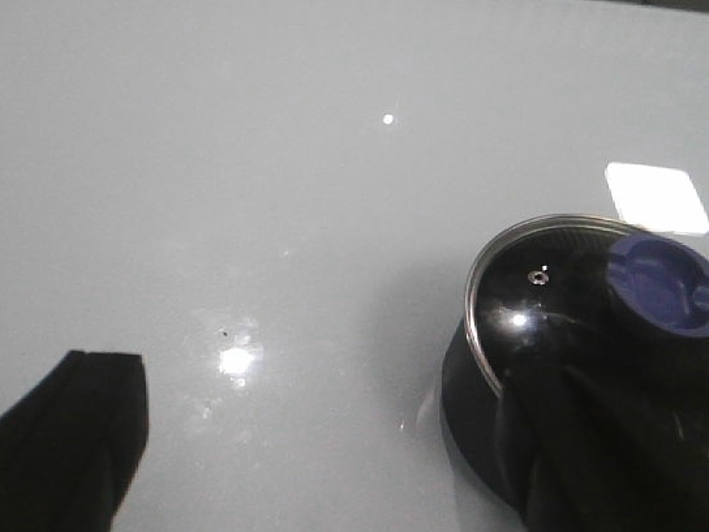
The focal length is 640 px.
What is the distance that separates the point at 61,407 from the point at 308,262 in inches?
14.96

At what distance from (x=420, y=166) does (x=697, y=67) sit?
381 millimetres

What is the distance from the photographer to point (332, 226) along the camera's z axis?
493mm

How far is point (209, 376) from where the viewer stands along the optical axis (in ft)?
1.31

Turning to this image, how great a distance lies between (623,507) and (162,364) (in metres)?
0.36

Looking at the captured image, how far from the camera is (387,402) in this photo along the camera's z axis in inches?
15.92

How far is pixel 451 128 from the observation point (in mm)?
589

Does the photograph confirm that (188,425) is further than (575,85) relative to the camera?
No

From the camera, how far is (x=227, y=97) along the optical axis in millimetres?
575

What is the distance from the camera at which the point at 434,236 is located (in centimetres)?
50.1

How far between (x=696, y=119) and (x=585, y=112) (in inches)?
4.55

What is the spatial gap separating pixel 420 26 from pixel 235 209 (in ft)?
1.11

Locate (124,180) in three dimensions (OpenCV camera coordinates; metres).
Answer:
(-0.180, -0.067, 0.493)

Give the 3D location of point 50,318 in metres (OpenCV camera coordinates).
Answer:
(-0.196, 0.034, 0.409)

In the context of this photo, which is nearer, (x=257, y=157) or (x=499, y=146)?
(x=257, y=157)

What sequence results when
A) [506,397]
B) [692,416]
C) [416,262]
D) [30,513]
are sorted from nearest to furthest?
[30,513], [506,397], [692,416], [416,262]

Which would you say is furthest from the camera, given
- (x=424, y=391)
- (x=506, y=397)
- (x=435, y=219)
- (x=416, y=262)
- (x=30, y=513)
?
(x=435, y=219)

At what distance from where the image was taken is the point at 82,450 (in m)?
0.08

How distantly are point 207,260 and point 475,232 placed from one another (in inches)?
8.23

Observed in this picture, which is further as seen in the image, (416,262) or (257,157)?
(257,157)

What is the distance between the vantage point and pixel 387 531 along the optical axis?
35.6 centimetres

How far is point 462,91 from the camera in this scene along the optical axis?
24.74 inches

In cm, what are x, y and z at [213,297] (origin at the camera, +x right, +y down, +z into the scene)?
(-9.7, 2.2, 43.6)
